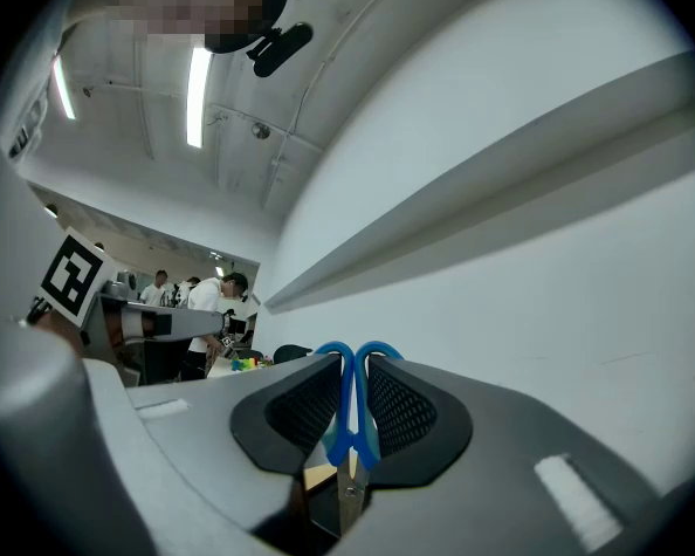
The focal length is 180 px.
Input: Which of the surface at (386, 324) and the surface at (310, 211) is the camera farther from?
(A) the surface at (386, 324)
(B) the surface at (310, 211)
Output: B
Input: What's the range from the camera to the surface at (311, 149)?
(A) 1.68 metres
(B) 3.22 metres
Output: A
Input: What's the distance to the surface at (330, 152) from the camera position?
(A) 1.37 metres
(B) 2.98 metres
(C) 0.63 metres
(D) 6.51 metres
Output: A
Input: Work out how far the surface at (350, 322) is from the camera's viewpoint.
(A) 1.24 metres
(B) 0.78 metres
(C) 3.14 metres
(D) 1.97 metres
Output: B
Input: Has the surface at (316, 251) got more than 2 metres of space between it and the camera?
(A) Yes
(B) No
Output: B
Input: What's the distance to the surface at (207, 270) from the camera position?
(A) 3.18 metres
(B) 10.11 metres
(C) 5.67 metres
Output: C
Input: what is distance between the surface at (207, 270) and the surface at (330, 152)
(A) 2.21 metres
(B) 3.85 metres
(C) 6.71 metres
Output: C
